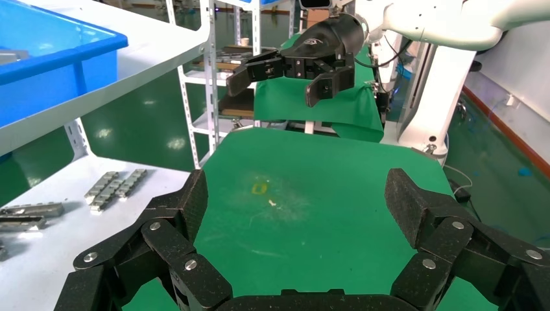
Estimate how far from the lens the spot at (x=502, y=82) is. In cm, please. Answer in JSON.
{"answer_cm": 317.3}
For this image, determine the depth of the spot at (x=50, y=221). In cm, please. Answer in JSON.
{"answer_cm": 68.0}
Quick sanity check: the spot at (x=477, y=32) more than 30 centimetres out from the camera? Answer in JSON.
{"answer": true}
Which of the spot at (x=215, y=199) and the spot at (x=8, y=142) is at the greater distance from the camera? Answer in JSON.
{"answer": "spot at (x=215, y=199)"}
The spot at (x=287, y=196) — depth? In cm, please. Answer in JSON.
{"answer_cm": 62.1}
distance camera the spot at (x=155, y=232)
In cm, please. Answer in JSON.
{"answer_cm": 10.2}
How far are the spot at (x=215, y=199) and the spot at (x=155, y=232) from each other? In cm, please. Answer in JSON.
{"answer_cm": 50.7}
